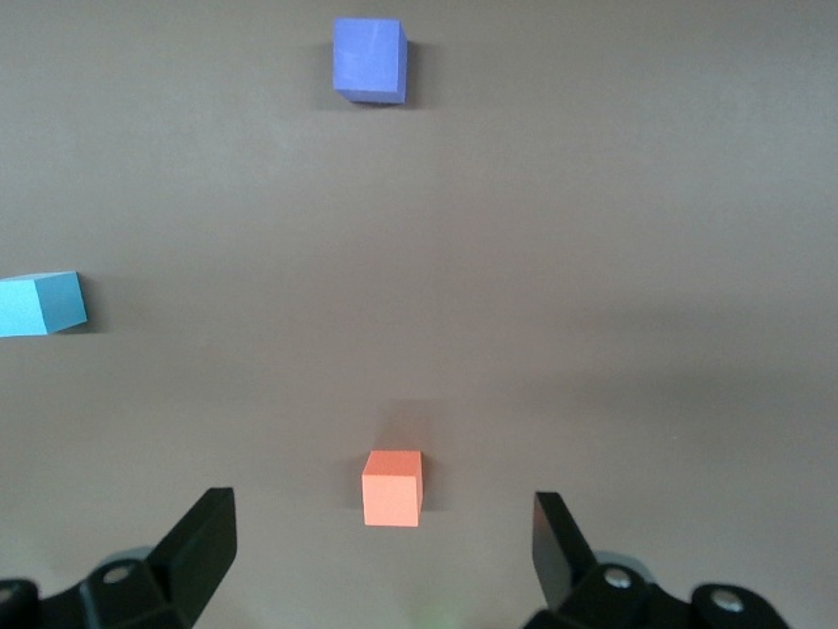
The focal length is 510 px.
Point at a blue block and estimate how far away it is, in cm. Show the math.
Location: (39, 304)
Opposite edges: (39, 275), (43, 333)
Apparent size = √((43 − 39)² + (333 − 275)²) = 58 px
Actual size ≈ 6.3 cm
Depth = focal length × actual size / apparent size = 510 × 6.3 / 58 = 55.4 cm
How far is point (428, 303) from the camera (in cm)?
56.3
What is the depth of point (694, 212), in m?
0.519
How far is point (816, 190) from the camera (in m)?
0.505
